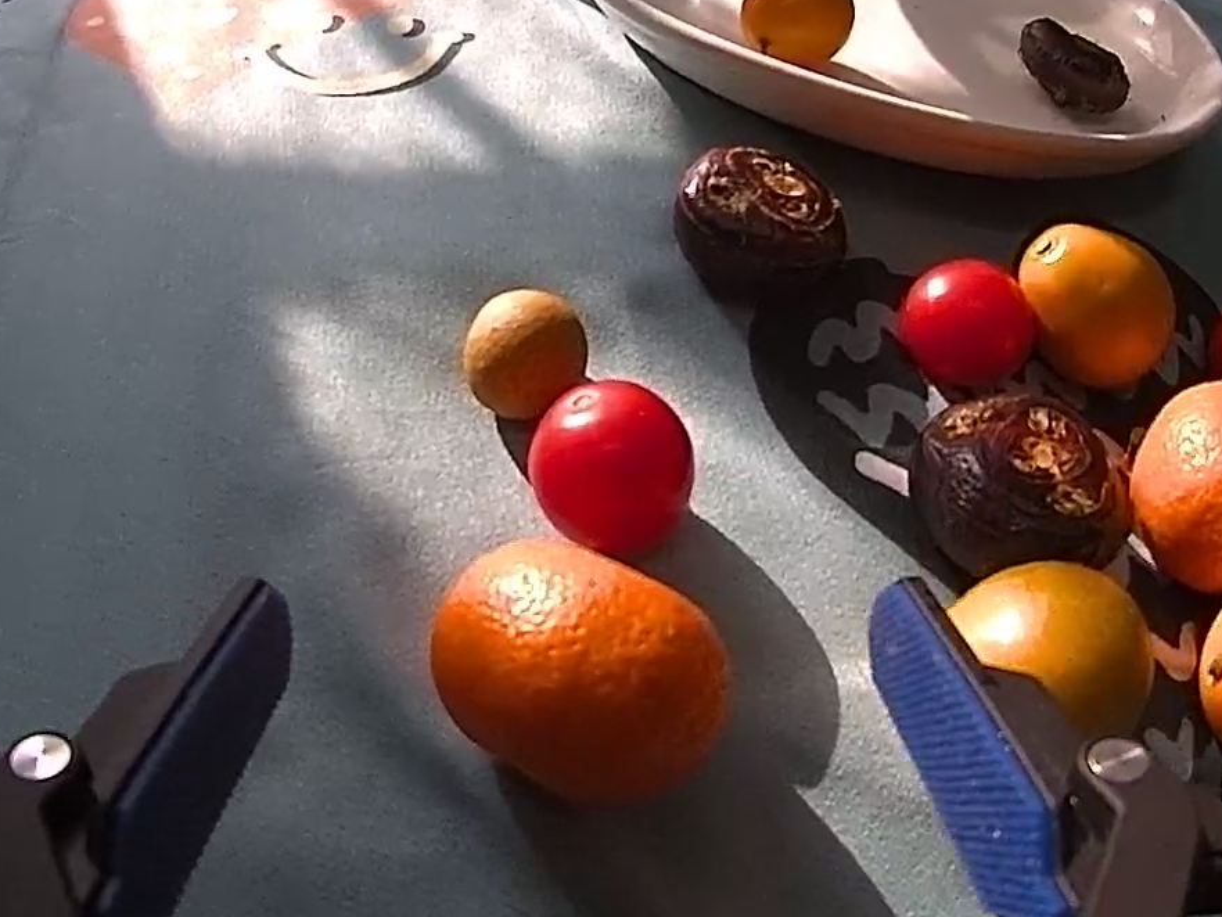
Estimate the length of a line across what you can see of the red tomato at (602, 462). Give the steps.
Actual size ≈ 2.9 cm
Edges: (532, 439), (690, 491)
Size in pixels = √((690 - 532)² + (491 - 439)²) = 166 px
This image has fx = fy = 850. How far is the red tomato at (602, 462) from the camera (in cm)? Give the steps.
Depth = focal length × actual size / size in pixels = 850 × 2.9 / 166 = 14.8 cm
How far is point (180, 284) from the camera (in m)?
0.198
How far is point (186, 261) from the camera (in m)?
0.203
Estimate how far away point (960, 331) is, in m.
0.173
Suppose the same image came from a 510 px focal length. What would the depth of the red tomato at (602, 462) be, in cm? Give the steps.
Depth = focal length × actual size / size in pixels = 510 × 2.9 / 166 = 8.9 cm
